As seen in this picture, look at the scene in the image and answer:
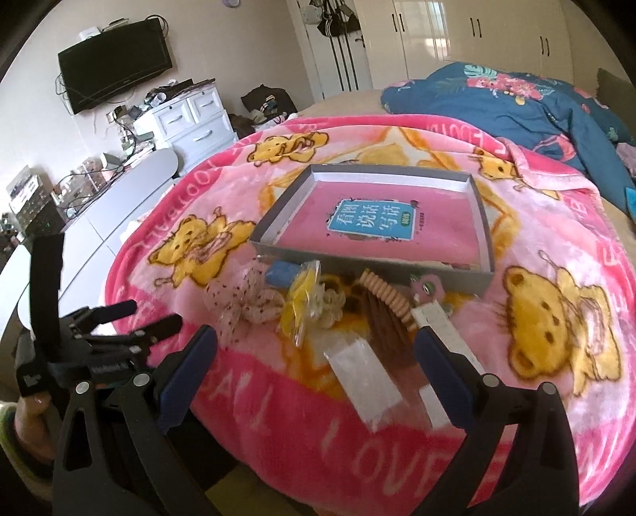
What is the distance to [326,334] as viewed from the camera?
24.3 centimetres

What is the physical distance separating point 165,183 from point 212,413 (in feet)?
4.21

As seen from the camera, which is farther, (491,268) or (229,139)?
(229,139)

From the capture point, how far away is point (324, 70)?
8.604 ft

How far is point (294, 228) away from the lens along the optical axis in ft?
1.24

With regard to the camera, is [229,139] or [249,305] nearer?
[249,305]

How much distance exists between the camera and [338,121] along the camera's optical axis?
0.69 meters

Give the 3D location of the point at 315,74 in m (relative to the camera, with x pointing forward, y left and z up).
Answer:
(2.705, 0.007, 2.633)

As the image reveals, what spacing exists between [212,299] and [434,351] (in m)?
0.25

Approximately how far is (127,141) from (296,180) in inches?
51.59

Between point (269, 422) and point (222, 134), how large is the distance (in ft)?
5.57

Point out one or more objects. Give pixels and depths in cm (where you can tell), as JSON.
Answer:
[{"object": "blue floral duvet", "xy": [516, 103]}, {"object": "wall television", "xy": [115, 63]}, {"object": "sheer dotted bow", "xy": [234, 301], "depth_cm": 26.6}, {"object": "shallow grey box", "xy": [274, 228], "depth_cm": 37.1}, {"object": "clear packet", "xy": [364, 376]}]

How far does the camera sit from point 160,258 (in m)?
0.40

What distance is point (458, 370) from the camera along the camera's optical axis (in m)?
0.07

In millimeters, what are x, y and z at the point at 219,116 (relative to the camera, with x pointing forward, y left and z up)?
(1353, 660, 986)

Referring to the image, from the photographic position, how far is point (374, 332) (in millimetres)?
230

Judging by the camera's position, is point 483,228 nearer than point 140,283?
Yes

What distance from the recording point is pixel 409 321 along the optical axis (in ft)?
0.73
